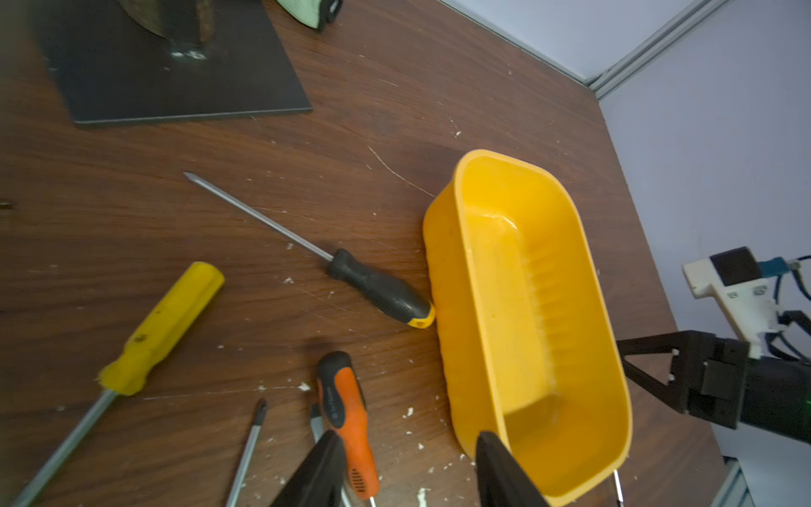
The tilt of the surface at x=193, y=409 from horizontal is 0 degrees.
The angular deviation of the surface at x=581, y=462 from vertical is 12 degrees.
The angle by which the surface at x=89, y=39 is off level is 1 degree.
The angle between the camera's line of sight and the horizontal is 54 degrees.
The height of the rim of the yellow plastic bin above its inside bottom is 59 mm.
